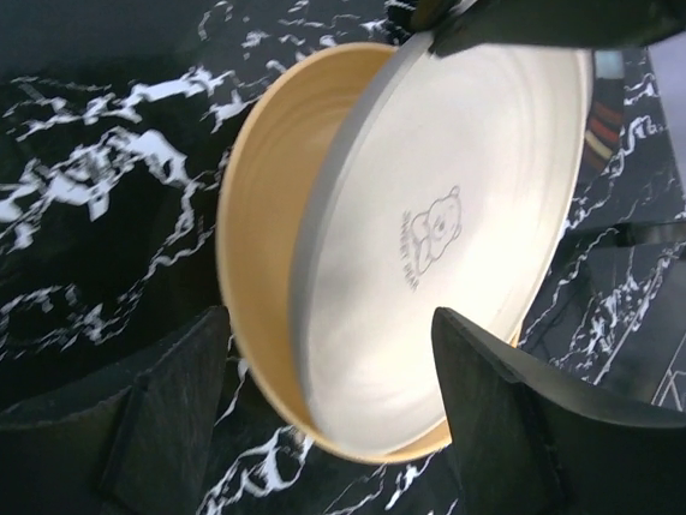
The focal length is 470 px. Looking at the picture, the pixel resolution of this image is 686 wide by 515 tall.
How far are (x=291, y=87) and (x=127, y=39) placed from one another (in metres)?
0.066

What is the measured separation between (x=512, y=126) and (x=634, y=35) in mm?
132

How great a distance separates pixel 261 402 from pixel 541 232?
0.162 metres

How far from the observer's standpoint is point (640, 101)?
1.622 feet

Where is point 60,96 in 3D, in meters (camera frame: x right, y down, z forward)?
(-0.102, -0.058, 0.166)

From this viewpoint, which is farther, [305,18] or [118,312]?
[305,18]

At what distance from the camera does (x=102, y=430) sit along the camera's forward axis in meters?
0.068

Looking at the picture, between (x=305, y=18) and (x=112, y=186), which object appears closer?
(x=112, y=186)

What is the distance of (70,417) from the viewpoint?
6.5 cm

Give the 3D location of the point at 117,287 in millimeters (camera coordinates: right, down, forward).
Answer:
(-85, 11, 174)

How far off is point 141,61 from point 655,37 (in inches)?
6.91

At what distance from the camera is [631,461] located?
5.0cm

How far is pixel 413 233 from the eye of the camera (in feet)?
0.617

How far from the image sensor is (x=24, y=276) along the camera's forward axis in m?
0.156

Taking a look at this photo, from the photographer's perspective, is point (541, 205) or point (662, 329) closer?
point (541, 205)

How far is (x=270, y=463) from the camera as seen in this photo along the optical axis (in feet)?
0.681

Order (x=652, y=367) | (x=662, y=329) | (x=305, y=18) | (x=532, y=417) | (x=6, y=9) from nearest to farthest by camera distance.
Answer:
(x=532, y=417) → (x=6, y=9) → (x=305, y=18) → (x=652, y=367) → (x=662, y=329)

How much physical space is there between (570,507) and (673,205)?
0.583m

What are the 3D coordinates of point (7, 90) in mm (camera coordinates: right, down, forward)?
(-115, -57, 157)

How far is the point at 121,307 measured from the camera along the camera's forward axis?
0.573ft

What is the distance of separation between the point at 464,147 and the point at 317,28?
0.107m

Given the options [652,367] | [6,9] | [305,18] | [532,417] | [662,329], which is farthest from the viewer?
[662,329]

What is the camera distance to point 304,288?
0.145m
